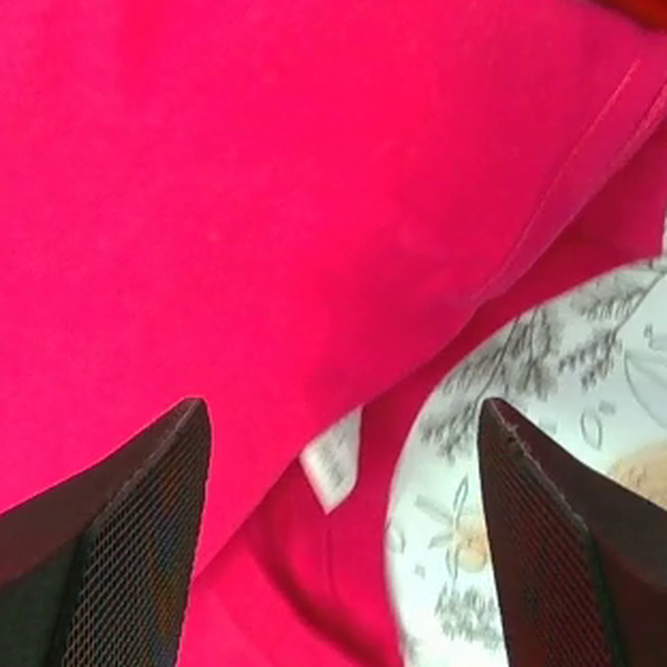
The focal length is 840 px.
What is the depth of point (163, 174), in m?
0.218
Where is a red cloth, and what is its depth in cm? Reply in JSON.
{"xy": [80, 118], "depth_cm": 22.0}
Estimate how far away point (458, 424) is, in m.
0.226
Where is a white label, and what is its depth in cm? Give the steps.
Position in the image: (332, 458)
Edges: (327, 511), (332, 428)
Span in the image = sqrt((332 - 327)^2 + (511 - 428)^2) = 83 px
Actual span ≈ 2.1 cm
Depth = focal length * actual span / span in the image = 840 * 2.1 / 83 = 21.3 cm
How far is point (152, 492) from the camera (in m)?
0.106
